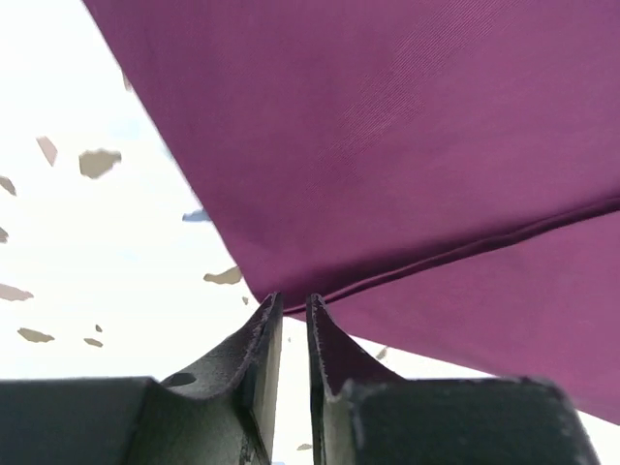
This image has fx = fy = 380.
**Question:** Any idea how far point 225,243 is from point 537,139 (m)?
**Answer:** 0.134

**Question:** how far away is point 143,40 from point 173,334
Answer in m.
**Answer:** 0.142

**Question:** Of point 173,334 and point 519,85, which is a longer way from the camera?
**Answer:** point 173,334

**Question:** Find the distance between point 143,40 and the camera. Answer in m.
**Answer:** 0.127

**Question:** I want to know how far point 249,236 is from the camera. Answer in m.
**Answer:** 0.168

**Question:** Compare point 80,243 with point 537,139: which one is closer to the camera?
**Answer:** point 537,139

